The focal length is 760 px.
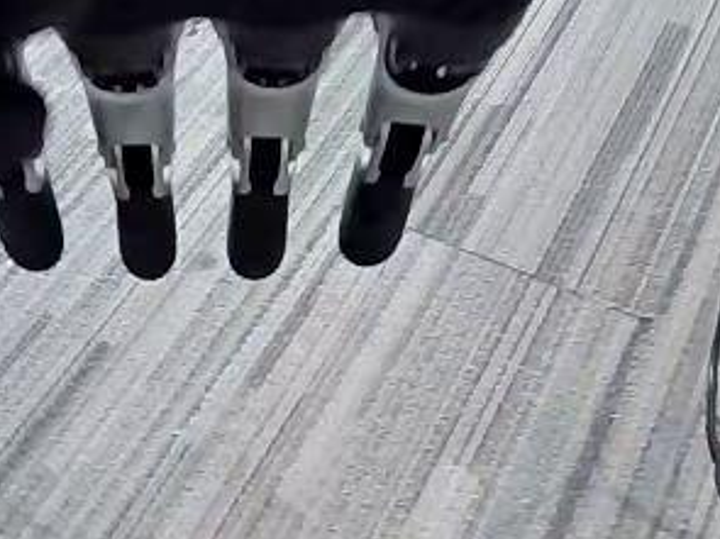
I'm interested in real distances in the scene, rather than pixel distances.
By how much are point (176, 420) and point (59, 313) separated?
0.163 m

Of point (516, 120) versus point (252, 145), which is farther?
point (516, 120)

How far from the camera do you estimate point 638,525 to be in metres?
0.606

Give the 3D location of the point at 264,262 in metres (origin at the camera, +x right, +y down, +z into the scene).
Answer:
(-0.024, -0.002, 0.192)

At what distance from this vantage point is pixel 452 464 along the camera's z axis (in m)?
0.625

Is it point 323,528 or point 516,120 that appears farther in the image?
point 516,120

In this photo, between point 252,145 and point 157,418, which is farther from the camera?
point 157,418

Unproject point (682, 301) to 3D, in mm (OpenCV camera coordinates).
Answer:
(282, 34, 738)

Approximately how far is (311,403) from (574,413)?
0.720ft

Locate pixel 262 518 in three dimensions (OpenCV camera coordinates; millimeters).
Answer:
(-76, 197, 585)

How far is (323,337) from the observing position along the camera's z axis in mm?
691

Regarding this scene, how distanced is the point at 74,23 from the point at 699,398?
68.6 centimetres

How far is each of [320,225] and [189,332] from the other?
0.561 ft

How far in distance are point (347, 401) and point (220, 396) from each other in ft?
0.362

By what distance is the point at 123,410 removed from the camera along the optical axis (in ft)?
2.082

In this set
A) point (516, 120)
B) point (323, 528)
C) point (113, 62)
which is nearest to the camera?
point (113, 62)

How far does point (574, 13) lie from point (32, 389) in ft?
2.325

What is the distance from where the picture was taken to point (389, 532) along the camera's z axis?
58.6 cm

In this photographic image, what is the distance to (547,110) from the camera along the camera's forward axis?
87.2 cm

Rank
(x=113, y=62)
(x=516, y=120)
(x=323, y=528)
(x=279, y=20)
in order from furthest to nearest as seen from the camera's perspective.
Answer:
(x=516, y=120) > (x=323, y=528) > (x=113, y=62) > (x=279, y=20)

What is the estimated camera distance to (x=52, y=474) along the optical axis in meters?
0.595

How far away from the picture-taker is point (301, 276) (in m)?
0.728

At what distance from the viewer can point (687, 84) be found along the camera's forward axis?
0.905 metres
